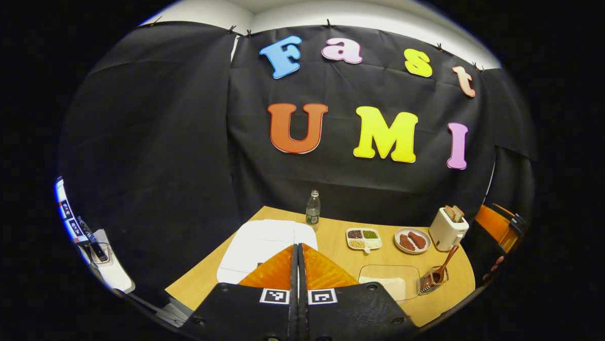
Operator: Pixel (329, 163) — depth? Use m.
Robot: Around 0.801 metres.
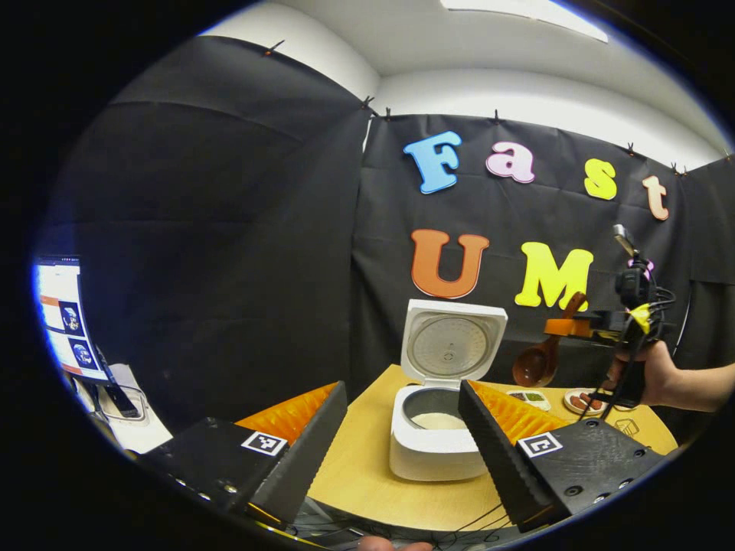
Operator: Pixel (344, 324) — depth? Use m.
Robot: Around 1.026 metres.
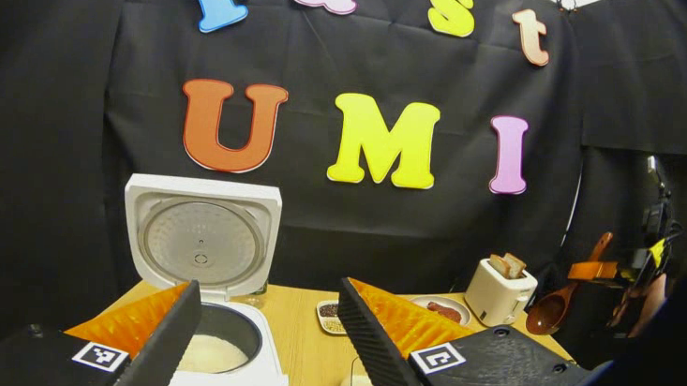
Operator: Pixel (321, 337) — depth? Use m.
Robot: Around 0.589 metres.
